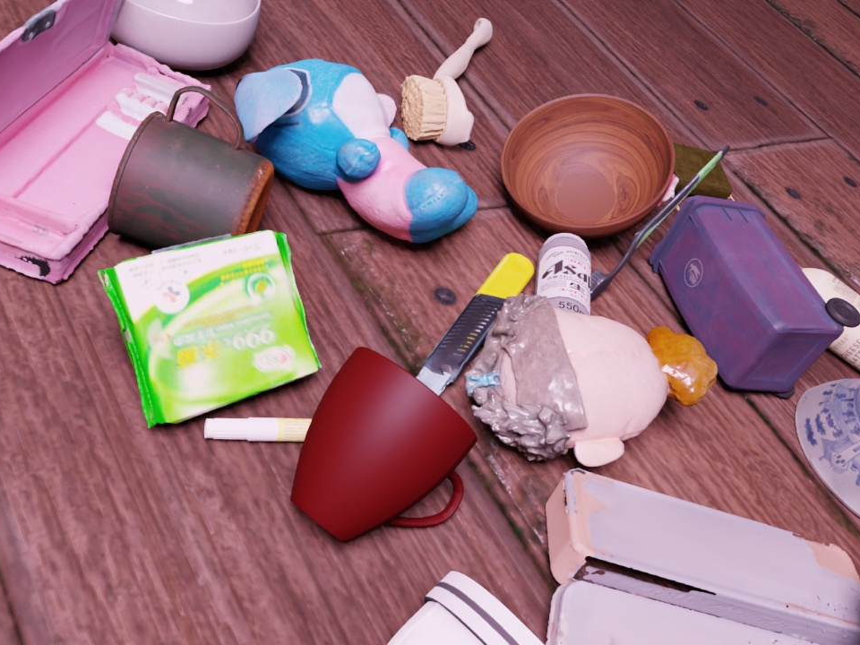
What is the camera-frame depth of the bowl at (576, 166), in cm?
72.7
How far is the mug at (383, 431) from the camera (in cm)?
46.3
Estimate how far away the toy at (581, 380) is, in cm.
55.7
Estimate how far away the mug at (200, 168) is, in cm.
53.5
